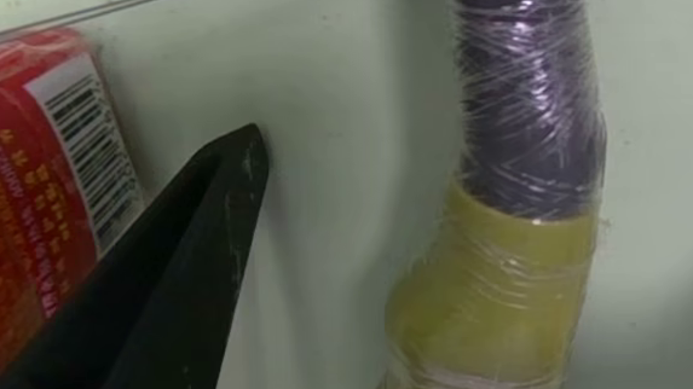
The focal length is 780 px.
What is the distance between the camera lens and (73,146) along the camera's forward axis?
4.48 inches

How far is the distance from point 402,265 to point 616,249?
1.47 inches

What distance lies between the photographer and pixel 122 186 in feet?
0.411

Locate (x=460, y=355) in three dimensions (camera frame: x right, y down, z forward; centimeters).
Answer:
(1.6, 2.2, 10.5)

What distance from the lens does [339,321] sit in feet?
0.472

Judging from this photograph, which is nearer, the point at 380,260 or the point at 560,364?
the point at 560,364

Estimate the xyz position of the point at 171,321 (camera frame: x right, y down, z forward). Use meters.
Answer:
(-0.018, 0.014, 0.090)

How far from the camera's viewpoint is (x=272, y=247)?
5.50 inches

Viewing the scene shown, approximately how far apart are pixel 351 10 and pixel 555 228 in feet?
0.159

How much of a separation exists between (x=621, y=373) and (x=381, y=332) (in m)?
0.045

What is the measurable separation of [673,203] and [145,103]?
0.088 metres

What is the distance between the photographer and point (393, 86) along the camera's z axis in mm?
125

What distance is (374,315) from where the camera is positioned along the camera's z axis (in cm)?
14.2

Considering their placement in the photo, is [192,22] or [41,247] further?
[192,22]

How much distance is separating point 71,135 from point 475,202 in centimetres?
5.6

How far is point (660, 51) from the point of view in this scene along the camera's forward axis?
0.115 meters

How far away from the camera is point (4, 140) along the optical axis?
0.103 meters

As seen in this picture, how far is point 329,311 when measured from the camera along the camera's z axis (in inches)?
5.64

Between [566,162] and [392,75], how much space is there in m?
0.039

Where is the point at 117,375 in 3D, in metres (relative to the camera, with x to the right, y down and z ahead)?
(-0.021, 0.017, 0.081)
